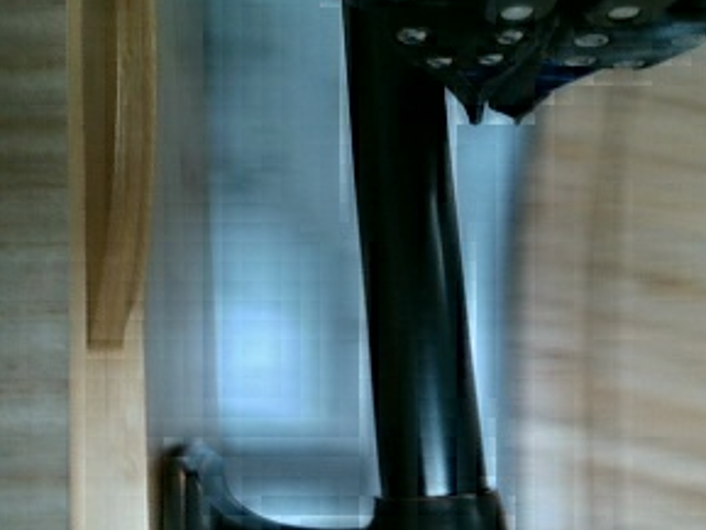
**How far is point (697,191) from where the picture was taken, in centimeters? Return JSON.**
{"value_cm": 23.2}

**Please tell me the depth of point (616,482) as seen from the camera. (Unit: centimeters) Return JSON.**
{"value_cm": 21.8}

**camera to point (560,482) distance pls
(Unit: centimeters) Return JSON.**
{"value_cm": 21.7}

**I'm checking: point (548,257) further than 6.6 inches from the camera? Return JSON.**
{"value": true}

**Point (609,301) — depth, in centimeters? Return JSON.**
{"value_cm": 22.6}

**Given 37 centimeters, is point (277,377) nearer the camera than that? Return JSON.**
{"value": true}

